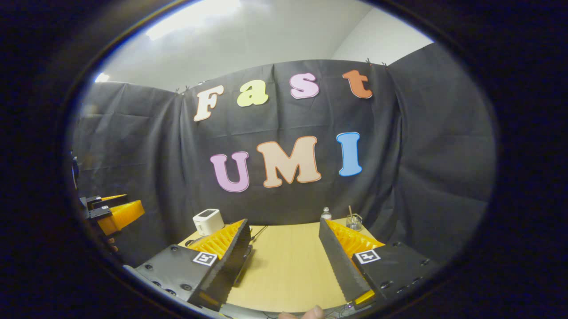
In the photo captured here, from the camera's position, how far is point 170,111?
75.8 centimetres

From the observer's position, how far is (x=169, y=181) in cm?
79.2

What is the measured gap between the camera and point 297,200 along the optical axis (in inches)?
36.26

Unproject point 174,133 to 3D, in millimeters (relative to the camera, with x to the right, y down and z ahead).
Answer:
(-821, -248, 800)

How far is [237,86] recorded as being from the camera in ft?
2.82

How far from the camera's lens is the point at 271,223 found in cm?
96.0

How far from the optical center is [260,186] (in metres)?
0.93

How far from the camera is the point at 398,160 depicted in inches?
32.09

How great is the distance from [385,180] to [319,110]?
740 mm

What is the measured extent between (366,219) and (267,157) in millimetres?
917

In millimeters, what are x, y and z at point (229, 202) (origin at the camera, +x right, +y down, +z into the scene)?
(-413, 335, 962)

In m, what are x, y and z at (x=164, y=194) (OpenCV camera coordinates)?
(-0.909, 0.273, 0.765)

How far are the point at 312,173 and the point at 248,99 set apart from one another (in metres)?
0.72

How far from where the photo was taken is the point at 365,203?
0.88 meters

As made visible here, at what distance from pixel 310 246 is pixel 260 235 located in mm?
328

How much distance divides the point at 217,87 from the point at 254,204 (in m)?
1.05

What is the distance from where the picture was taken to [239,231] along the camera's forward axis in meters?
0.11

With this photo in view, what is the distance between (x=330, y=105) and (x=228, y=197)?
1.02 meters
